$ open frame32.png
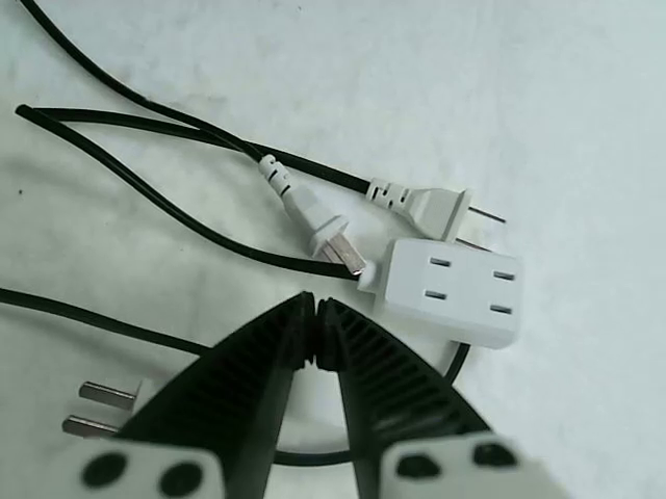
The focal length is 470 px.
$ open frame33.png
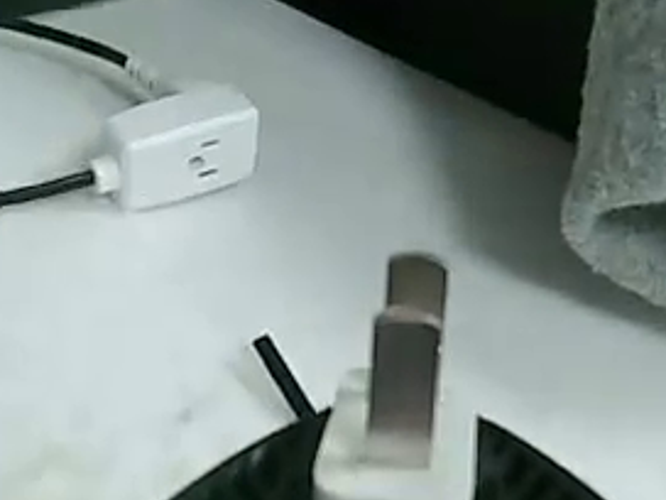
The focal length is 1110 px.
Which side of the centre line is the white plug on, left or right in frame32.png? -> right
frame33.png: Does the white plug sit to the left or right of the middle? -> left
